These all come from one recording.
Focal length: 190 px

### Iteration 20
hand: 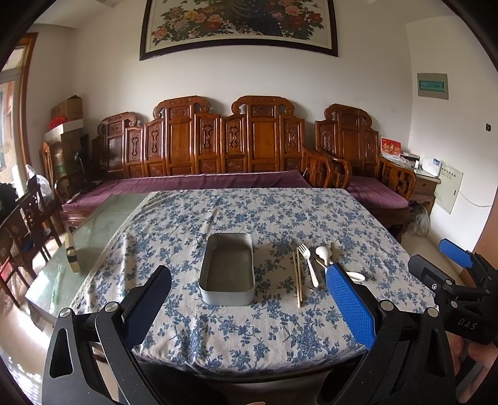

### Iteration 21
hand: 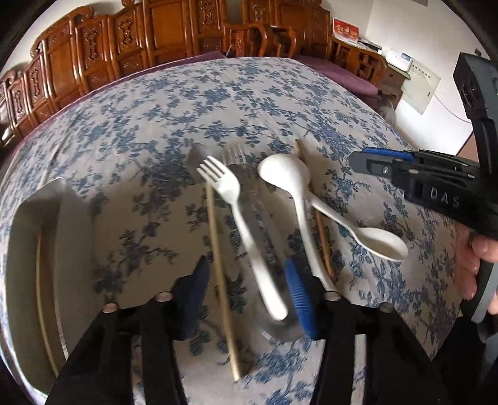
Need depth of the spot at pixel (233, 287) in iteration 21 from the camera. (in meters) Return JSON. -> {"result_m": 0.140}
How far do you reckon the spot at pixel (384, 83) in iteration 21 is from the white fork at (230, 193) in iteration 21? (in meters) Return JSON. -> {"result_m": 1.541}
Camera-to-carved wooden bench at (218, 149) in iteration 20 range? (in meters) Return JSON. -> {"result_m": 1.506}
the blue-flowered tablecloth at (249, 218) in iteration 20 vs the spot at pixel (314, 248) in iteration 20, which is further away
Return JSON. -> {"result": "blue-flowered tablecloth at (249, 218) in iteration 20"}
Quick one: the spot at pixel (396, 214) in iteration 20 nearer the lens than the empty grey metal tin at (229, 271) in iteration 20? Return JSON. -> {"result": false}
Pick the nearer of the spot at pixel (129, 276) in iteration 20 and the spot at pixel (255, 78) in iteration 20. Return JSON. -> {"result": "spot at pixel (129, 276) in iteration 20"}
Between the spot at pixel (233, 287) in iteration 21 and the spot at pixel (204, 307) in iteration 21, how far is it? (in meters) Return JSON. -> {"result_m": 0.028}
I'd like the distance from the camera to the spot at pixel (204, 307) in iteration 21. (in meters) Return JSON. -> {"result_m": 0.130}
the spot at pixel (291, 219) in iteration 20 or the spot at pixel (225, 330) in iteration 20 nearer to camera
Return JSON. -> {"result": "spot at pixel (225, 330) in iteration 20"}
